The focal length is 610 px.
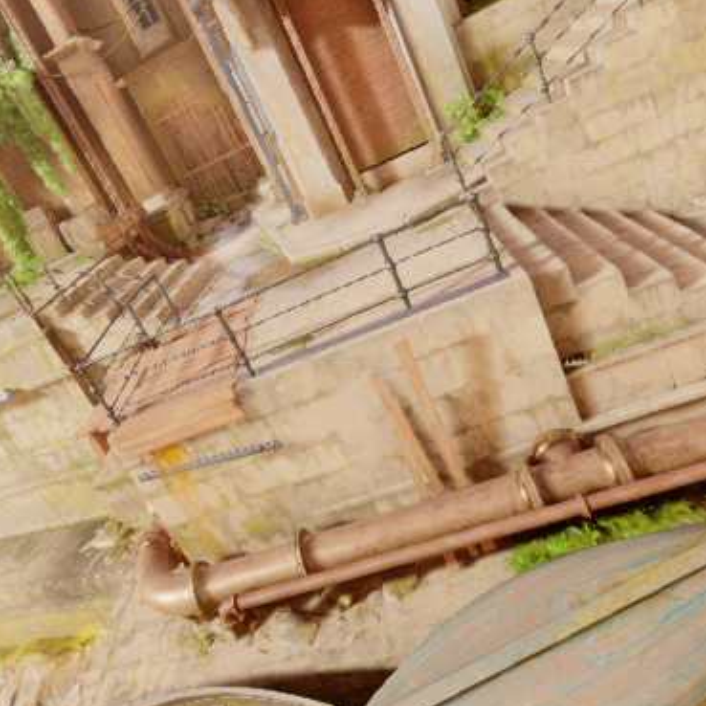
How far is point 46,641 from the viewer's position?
38.9 feet

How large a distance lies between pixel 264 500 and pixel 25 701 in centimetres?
750

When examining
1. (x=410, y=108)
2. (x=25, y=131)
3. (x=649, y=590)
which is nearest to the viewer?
(x=649, y=590)

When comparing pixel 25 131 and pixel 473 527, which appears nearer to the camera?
pixel 473 527

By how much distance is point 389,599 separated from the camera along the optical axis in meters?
8.18

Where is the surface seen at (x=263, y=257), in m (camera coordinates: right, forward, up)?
(-1.85, 12.00, 1.93)

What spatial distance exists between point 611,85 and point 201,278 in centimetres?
784

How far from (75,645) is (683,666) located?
33.2 feet

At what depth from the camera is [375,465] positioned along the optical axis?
7.80 metres

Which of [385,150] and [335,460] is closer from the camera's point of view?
[335,460]

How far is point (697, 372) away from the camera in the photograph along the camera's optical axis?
7452 mm

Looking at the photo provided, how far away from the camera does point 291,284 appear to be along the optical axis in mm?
9783

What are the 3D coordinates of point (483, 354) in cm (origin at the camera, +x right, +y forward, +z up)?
(139, 714, 1)

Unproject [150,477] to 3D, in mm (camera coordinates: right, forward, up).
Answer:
(-2671, 7769, -1608)

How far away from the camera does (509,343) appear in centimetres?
709

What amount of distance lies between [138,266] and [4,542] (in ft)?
23.6

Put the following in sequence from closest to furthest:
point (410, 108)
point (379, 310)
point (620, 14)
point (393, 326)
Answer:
1. point (393, 326)
2. point (379, 310)
3. point (620, 14)
4. point (410, 108)

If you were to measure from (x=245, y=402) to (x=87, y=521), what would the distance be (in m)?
7.53

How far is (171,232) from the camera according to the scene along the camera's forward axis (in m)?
15.0

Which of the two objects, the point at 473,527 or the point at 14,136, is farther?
the point at 14,136

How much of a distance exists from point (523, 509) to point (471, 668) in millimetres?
1825

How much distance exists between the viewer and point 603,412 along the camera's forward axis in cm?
766

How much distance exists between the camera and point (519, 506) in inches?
284
